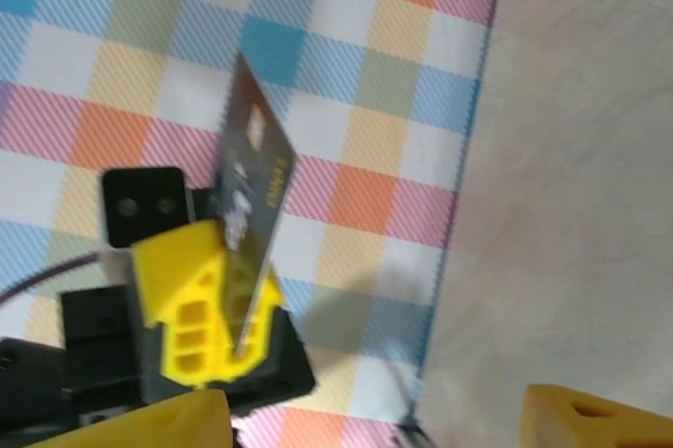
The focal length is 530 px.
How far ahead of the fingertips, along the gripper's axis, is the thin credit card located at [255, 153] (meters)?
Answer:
0.08
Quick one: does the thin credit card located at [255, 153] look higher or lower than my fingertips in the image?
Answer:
higher
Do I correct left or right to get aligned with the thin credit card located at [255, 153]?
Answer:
left
